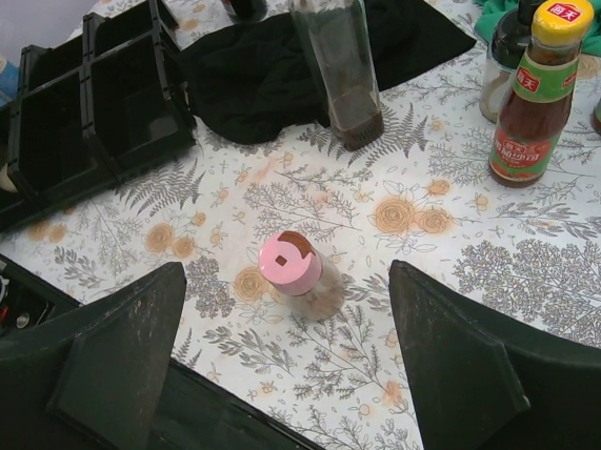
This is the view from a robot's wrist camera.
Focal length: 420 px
> Which side of the gripper, from the camera's view, would an incorrect description put the yellow lid seen at column 561, row 22 on, left or right?
a: left b: right
a
> To place a cup beside the pink-lidded shaker seen at column 308, row 281 on the side away from the yellow lid seen at column 561, row 22, should it go left or right of the pink-lidded shaker seen at column 308, row 281 in the image?
a: right b: left
b
> Reading the picture downward from its upper edge, which comes last, the pink-lidded shaker seen at column 308, row 281 or the yellow lid seen at column 561, row 22?
a: the yellow lid b: the pink-lidded shaker
b
> Taking the top-left corner as the origin, which would have the minimum y pixel coordinate, the pink-lidded shaker seen at column 308, row 281 or the yellow lid seen at column 561, row 22?
a: the yellow lid b: the pink-lidded shaker
a
